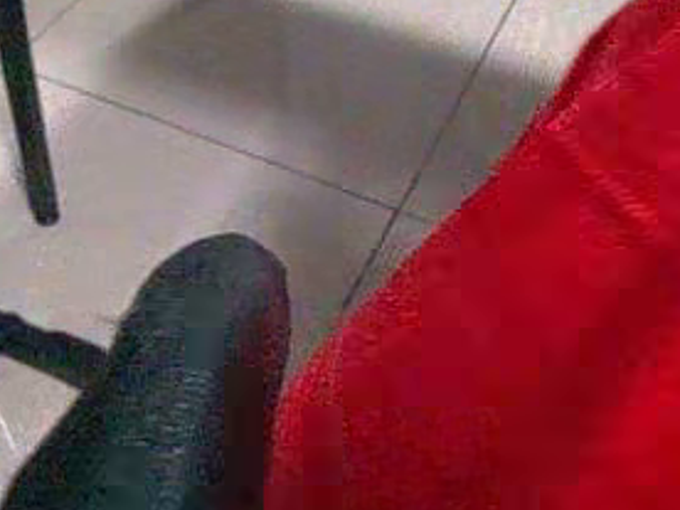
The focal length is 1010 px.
Does the red cloth at [663, 360] lie beyond 30 millimetres of the camera?
=> Yes.
What's the distance to the spot at [651, 97] from the camera position?
=> Around 72 millimetres.
Tell me how far it is between the red cloth at [663, 360] and the spot at [136, 432].
=> Around 34 millimetres.
How far back from the lens is the spot at [498, 333]?
=> Around 74 millimetres.
Depth reading at the spot at [595, 205]?
=> Around 71 millimetres.
If I'm looking through this camera, how far away is the spot at [627, 97]?
=> Around 74 millimetres.
Which sits further from the lens, the spot at [166, 395] or the spot at [20, 99]?
=> The spot at [20, 99].
How far away from the viewer does the spot at [136, 432] sit?
=> Around 65 millimetres.
